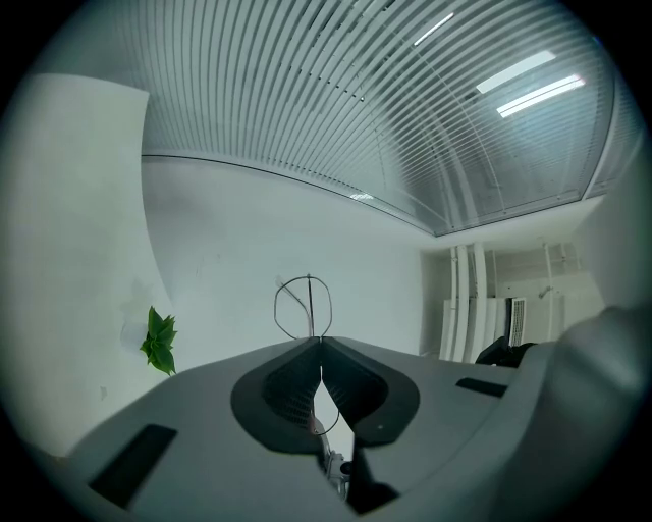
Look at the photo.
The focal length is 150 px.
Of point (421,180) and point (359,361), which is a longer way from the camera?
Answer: Point (421,180)
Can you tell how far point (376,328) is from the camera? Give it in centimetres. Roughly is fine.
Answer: About 89 centimeters
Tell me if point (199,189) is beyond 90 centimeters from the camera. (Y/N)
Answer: N
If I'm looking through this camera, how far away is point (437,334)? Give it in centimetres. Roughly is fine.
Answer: About 117 centimeters
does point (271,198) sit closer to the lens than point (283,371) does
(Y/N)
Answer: N
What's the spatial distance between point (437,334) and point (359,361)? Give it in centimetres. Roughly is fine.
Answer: About 163 centimeters
